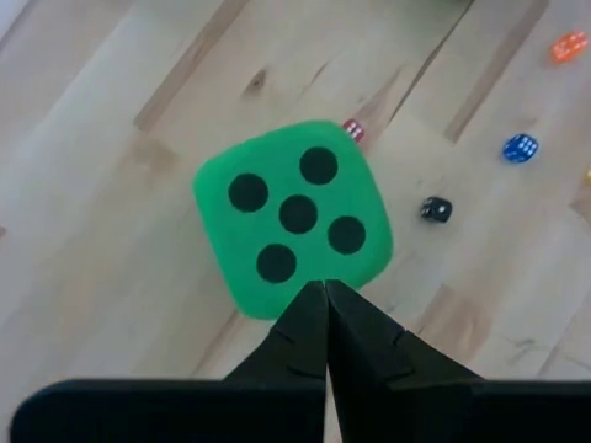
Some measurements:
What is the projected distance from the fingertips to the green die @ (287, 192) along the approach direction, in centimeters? It's 7.0 cm.
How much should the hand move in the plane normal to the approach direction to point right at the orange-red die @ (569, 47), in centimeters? Shift 17.5 cm right and 7.7 cm up.
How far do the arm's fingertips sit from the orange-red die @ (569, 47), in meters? 0.269 m in a straight line.
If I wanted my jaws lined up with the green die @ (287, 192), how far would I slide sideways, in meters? Best guess: 0.011 m left.
